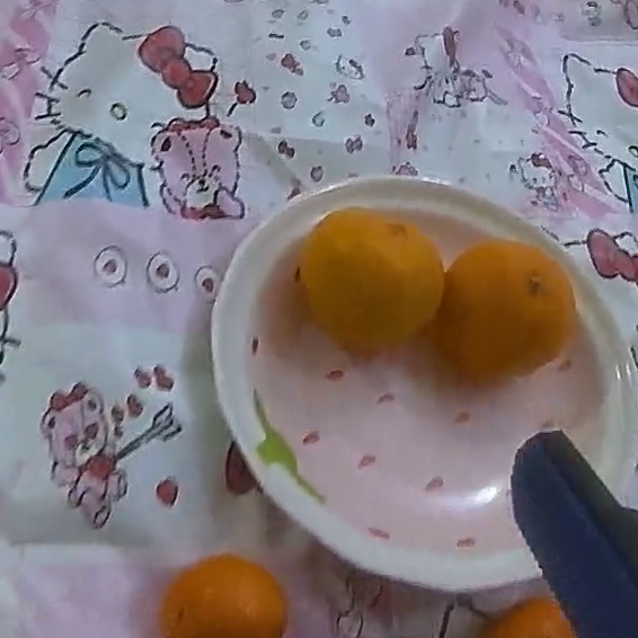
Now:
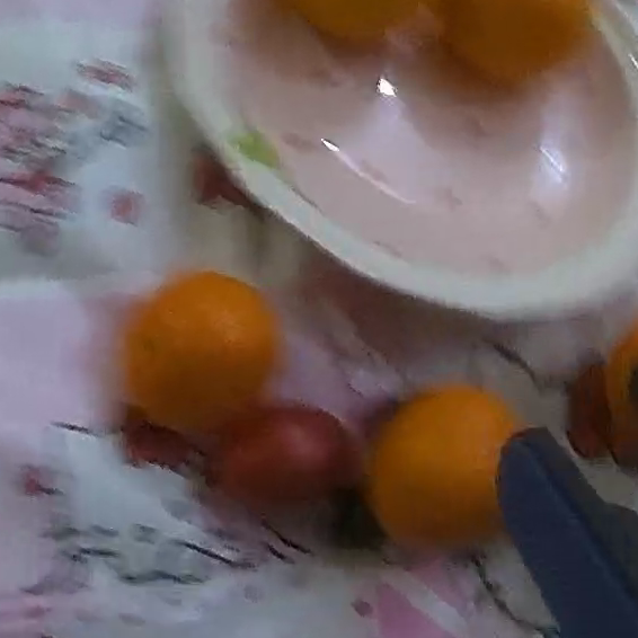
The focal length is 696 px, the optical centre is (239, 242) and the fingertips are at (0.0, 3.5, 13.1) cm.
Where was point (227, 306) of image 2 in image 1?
[245, 578]
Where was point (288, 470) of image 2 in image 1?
out of view
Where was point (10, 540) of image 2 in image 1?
out of view
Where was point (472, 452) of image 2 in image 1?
out of view
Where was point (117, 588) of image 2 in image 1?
out of view
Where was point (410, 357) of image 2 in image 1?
[396, 613]
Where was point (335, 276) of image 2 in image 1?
[334, 560]
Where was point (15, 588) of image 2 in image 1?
out of view
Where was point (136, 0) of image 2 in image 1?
[179, 305]
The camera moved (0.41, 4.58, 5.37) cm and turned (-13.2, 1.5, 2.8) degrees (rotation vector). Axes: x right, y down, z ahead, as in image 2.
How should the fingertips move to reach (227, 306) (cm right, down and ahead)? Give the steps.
Match in image 1: (245, 578)
Lens distortion: too large to triangulate
Depth ≈ 17.5 cm
Right of the camera = (x - centre x) * depth / focal length = (227 - 239) * 17.5 / 696 = -0.3 cm
Down from the camera = (y - centre y) * depth / focal length = (306 - 242) * 17.5 / 696 = 1.6 cm
From the fingertips = (right, down, depth) - fingertips = (-0.3, 1.6, 17.5) - (0.0, 3.5, 13.1) = (-0.3, -1.9, 4.4) cm
Between the fingers? no
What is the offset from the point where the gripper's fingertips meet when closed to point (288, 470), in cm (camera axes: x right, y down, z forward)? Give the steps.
Match in image 1: out of view, so can't triangulate
Depth ≈ 17.4 cm
Right of the camera ≈ 1.3 cm
Down from the camera ≈ 5.9 cm
From the fingertips = (right, down, depth) - fingertips = (1.3, 5.9, 17.4) - (0.0, 3.5, 13.1) = (1.3, 2.4, 4.3) cm
Between the fingers? no
